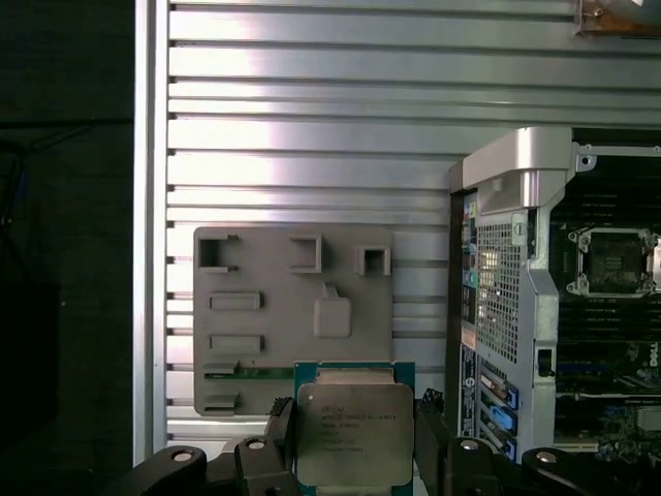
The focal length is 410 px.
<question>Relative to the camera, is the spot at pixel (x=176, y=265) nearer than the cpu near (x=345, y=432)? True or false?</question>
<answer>false</answer>
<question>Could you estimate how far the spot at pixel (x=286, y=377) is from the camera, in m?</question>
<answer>0.435</answer>
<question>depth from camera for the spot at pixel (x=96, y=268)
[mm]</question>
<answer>1279</answer>
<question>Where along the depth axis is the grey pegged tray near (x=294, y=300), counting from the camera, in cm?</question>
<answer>44.9</answer>
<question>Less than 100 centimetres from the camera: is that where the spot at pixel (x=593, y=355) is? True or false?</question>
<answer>true</answer>
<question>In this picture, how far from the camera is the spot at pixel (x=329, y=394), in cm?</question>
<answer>14.8</answer>
